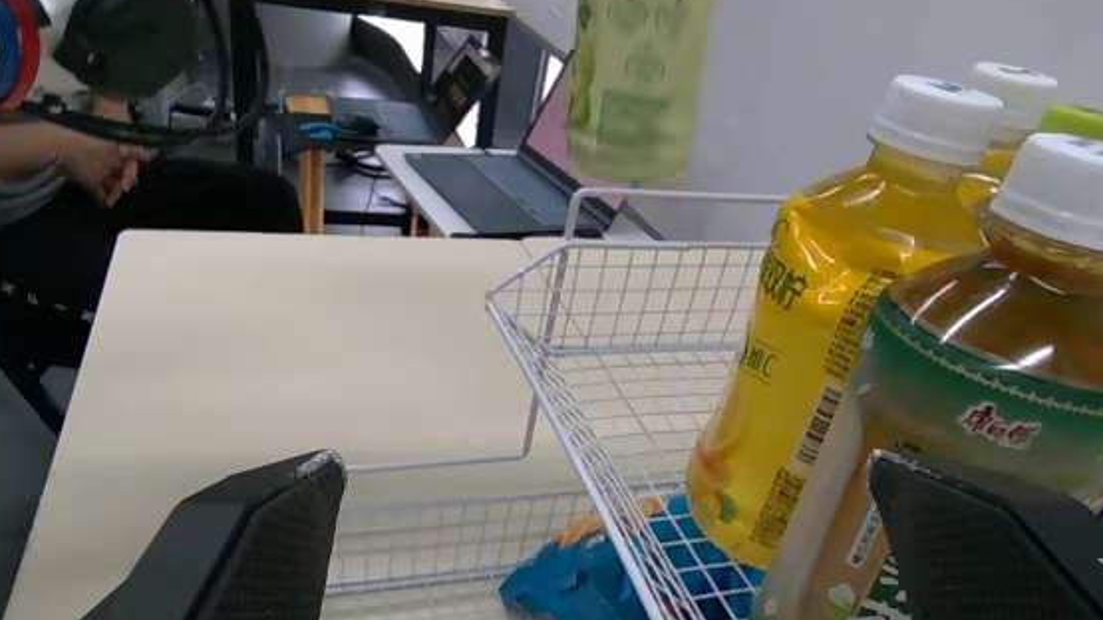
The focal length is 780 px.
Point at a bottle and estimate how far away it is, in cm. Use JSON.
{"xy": [887, 219], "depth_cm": 20.6}
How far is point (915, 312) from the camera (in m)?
0.161
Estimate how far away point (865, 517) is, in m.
0.176
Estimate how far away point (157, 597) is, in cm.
6.4
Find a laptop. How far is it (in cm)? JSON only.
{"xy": [511, 195], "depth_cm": 122.4}
